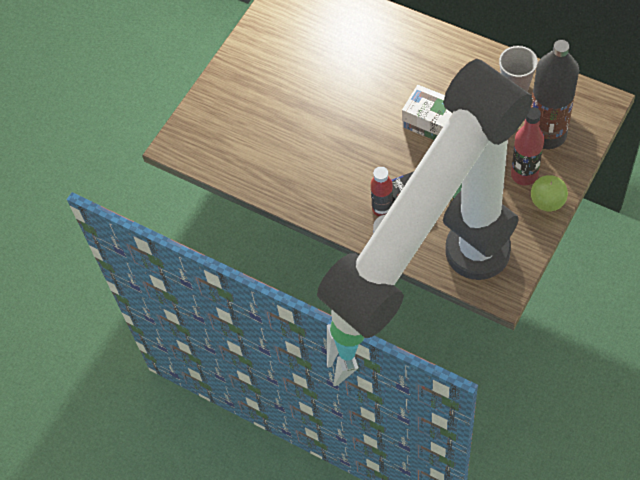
How far apart, point to point, are the bottle at <381, 192> and pixel <434, 104> in m? -> about 0.27 m
Okay, how far behind the cup at <518, 65> does pixel <3, 456> sit in m? -> about 0.51 m
Estimate how far from the lens pixel <478, 257> is. Report lengths in m. -> about 2.54 m
